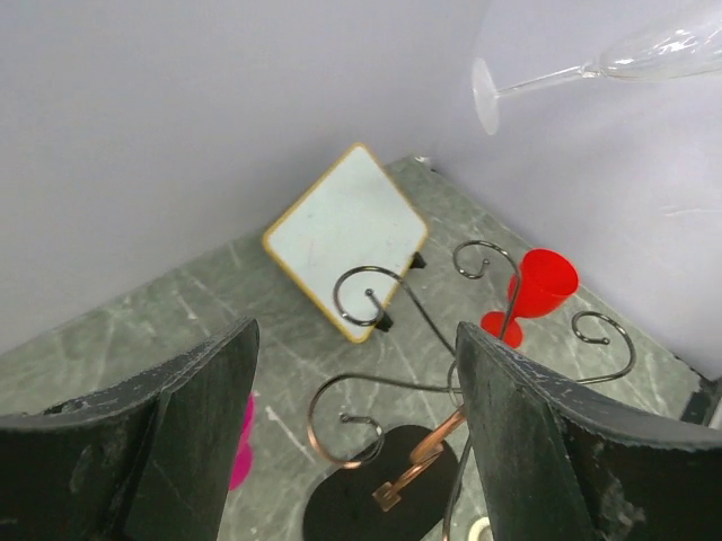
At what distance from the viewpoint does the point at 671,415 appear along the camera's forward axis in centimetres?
70.1

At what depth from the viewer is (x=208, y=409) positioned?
0.10 metres

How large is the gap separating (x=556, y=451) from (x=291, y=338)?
61.0 centimetres

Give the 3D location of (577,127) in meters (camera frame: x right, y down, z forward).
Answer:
(0.377, -0.253, 0.762)

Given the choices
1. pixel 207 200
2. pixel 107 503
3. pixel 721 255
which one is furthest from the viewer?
pixel 721 255

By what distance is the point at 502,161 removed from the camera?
0.90 metres

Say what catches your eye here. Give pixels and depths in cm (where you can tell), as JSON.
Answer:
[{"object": "glass", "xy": [632, 56]}, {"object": "rack", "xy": [423, 454], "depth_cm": 35.6}]

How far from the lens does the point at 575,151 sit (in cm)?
78.1

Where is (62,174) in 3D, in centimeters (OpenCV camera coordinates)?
(-32.0, -10.7, 47.0)

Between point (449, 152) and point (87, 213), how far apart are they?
28.55 inches

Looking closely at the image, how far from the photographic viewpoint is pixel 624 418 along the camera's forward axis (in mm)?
71

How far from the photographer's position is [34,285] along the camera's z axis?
0.54 meters

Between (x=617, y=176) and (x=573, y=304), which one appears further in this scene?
(x=573, y=304)

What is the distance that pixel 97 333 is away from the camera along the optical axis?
1.998ft

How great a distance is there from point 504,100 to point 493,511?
0.86m

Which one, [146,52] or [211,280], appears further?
[211,280]

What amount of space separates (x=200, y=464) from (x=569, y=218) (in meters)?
0.88

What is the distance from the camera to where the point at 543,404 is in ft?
0.26
